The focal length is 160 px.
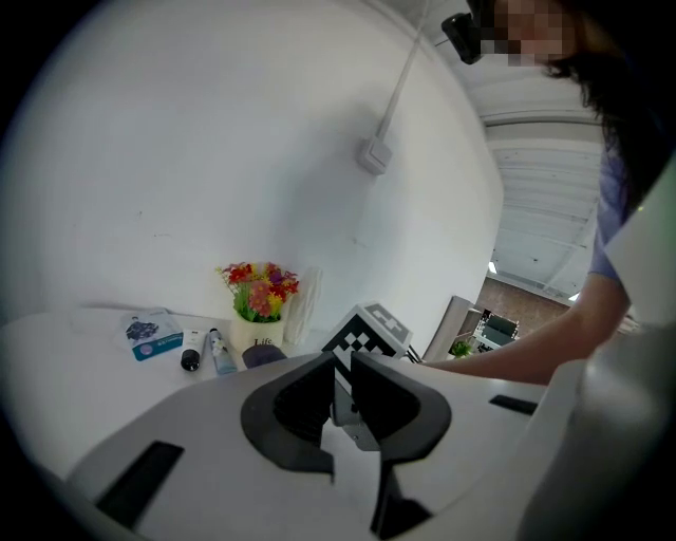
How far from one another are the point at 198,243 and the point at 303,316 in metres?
0.297

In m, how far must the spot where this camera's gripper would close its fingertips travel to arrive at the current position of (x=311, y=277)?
0.269

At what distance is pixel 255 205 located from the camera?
0.324 metres

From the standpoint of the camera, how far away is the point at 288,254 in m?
0.394

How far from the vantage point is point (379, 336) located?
0.136 meters

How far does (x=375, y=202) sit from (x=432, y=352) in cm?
112.0

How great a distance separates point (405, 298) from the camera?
27.30 inches

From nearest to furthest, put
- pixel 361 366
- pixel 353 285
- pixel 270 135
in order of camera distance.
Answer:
pixel 361 366 < pixel 270 135 < pixel 353 285

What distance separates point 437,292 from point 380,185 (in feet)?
2.330

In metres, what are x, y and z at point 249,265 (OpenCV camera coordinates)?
(-0.195, -0.016, 0.324)

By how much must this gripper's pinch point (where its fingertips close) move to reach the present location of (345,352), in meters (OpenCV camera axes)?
(-0.001, 0.021, 0.030)

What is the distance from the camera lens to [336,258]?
46.5 centimetres

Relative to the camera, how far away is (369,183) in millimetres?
447

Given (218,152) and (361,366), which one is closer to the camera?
(361,366)

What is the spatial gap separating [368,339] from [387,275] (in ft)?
1.580

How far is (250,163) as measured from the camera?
29.1 cm

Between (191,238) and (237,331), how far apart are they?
228mm

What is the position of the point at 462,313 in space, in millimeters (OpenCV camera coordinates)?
(838, 273, 912)

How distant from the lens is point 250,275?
0.932 feet

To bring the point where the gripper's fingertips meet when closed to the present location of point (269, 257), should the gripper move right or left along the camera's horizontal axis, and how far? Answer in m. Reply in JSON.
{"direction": "left", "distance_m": 0.176}

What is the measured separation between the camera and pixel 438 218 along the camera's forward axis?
2.197 ft

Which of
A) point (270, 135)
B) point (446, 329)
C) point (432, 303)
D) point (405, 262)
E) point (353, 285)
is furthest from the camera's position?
point (446, 329)

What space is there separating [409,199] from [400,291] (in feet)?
1.237

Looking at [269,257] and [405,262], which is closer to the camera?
[269,257]

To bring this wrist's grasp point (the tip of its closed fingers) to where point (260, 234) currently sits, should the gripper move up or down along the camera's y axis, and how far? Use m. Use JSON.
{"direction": "up", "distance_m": 0.146}

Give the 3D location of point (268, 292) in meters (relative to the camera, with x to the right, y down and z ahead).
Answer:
(-0.123, 0.033, 0.266)

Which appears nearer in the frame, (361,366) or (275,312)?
(361,366)
